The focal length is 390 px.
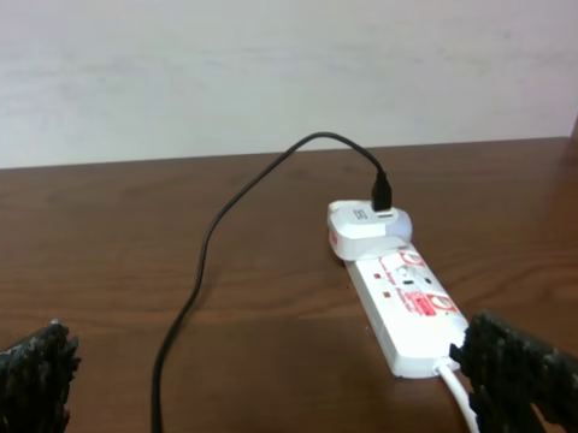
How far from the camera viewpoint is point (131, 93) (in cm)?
54.7

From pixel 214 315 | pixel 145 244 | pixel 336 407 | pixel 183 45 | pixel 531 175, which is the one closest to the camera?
pixel 336 407

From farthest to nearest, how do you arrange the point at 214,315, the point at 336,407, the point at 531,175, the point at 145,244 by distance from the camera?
the point at 531,175, the point at 145,244, the point at 214,315, the point at 336,407

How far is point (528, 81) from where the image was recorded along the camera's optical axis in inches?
24.69

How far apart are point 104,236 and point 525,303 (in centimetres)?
42.0

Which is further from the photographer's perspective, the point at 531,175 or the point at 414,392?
the point at 531,175

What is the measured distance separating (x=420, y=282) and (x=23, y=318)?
0.340 metres

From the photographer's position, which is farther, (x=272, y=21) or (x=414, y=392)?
(x=272, y=21)

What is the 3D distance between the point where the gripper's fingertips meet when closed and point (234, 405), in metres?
0.192

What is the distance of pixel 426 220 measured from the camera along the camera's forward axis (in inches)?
18.12

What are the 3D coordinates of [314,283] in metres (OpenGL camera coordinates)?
(0.023, -0.062, -0.367)

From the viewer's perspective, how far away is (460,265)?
393mm

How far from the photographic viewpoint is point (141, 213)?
46.6cm

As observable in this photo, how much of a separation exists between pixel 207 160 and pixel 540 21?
519 mm

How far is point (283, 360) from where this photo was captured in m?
0.292

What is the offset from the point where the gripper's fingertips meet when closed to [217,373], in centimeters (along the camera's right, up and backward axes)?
(-4.4, -8.0, -18.6)

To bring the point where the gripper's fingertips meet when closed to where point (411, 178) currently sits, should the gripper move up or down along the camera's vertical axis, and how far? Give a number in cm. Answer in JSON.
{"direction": "up", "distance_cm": 8.7}

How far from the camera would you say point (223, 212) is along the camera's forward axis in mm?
446

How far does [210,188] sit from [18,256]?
0.784 ft

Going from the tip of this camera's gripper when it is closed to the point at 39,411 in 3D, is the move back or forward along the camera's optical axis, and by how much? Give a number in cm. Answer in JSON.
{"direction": "back", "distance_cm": 1.8}

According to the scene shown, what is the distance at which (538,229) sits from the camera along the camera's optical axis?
449mm

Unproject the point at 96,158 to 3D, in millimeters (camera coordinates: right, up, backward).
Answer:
(-302, 92, -588)

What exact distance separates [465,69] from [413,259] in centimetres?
38.7

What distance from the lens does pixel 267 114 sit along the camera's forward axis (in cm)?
59.5

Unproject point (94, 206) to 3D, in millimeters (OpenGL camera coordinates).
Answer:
(-250, 13, -482)

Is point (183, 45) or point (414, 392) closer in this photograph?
point (414, 392)

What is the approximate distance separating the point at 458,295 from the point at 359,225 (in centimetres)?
10.8
